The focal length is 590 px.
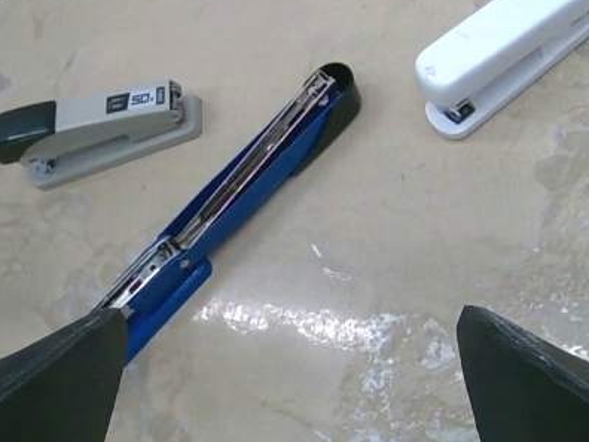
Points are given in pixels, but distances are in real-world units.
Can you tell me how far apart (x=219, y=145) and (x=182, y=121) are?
3.1 centimetres

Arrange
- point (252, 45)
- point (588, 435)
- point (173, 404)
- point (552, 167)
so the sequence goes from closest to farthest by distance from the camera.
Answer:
point (588, 435) → point (552, 167) → point (173, 404) → point (252, 45)

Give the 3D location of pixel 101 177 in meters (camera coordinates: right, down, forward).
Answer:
(-0.138, -0.031, 0.420)

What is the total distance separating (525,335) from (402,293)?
0.185 metres

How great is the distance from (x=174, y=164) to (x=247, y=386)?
0.520ft

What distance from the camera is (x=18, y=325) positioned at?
408 millimetres

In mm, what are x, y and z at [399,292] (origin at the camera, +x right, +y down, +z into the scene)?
(54, 37, 302)

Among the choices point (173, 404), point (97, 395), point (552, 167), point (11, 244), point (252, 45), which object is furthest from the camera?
point (11, 244)

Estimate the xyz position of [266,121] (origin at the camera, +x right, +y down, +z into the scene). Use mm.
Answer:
(-18, -63, 374)

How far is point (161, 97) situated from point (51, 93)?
0.155m

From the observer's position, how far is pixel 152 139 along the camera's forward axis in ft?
1.311

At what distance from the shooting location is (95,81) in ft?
1.500

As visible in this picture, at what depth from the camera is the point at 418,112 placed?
0.331m

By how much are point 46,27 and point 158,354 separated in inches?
12.60

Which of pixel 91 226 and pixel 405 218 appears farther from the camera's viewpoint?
pixel 91 226

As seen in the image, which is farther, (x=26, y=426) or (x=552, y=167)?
(x=552, y=167)

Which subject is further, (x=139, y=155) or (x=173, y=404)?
(x=139, y=155)

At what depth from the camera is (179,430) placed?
32.8 cm

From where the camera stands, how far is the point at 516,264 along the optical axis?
282 mm

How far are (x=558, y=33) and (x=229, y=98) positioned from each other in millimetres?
202

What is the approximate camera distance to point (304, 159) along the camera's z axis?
13.45 inches

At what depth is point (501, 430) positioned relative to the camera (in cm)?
11.7

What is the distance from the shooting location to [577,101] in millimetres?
296
